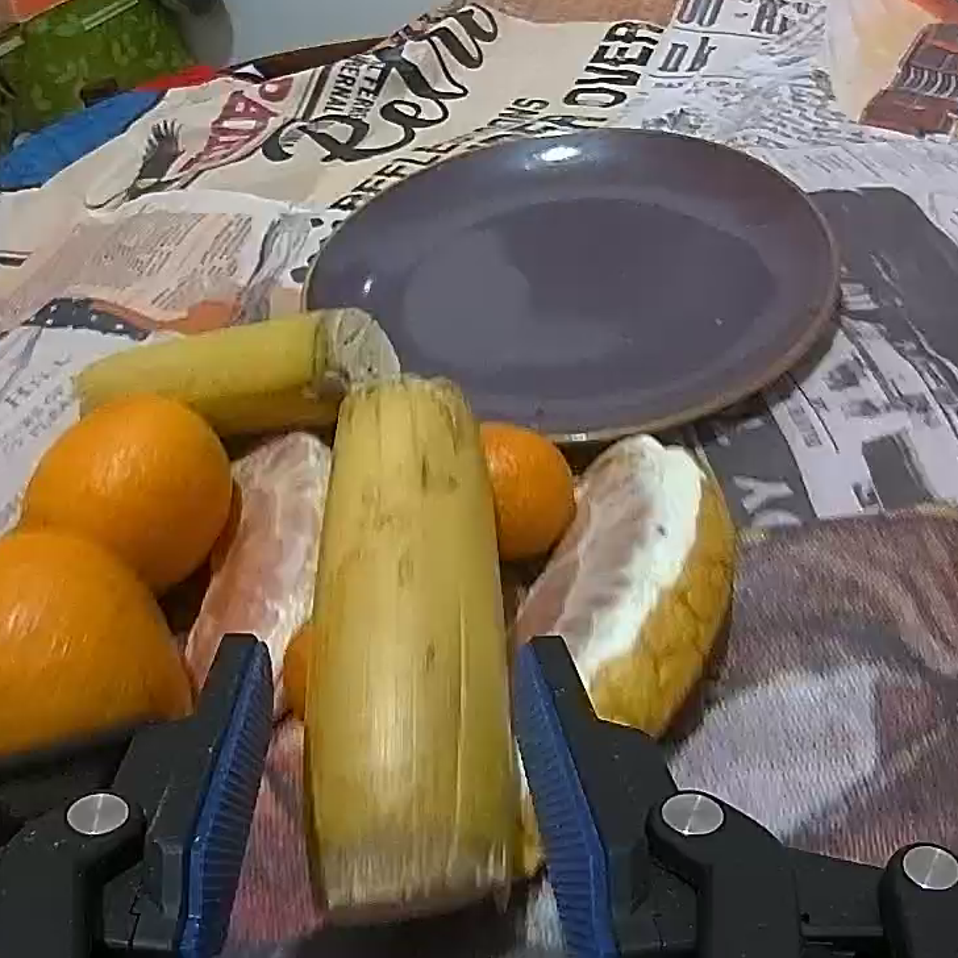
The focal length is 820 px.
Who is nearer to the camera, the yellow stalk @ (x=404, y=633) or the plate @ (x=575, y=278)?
the yellow stalk
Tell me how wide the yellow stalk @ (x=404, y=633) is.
35 mm
